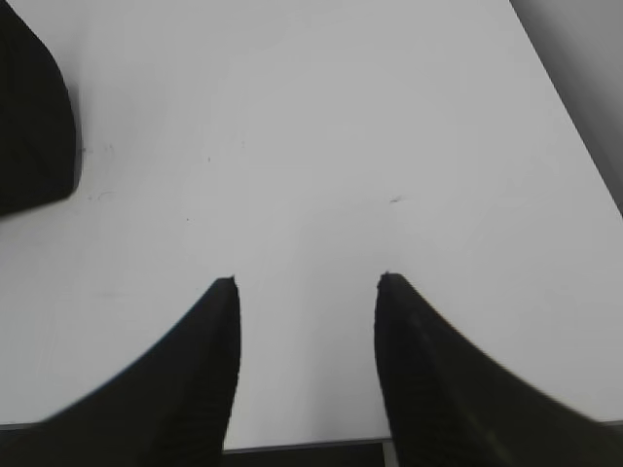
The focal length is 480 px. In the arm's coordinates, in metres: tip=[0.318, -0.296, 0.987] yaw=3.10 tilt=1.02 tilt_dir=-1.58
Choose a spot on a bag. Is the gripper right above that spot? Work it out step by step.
Bag: pixel (29, 127)
Going straight down, the gripper lands at: (323, 446)
Error right in the image ~ -0.212 m
Error up in the image ~ 0.215 m
Image right, in the arm's axes = (cos(yaw), sin(yaw)) = (cos(3.10), sin(3.10)) = (-0.999, 0.042)
Image up, in the arm's axes = (-sin(yaw), cos(yaw)) = (-0.042, -0.999)
Move = error right * image right + error up * image up = -0.212 * (-0.999, 0.042) + 0.215 * (-0.042, -0.999) = (0.203, -0.224) m
New position = tip + move = (0.318, -0.296) + (0.203, -0.224) = (0.521, -0.520) m
Distance to move = sqrt(0.203**2 + (-0.224)**2) = 0.302 m
Lined up (within 0.02 m)? 0.302 >= 0.02, so no
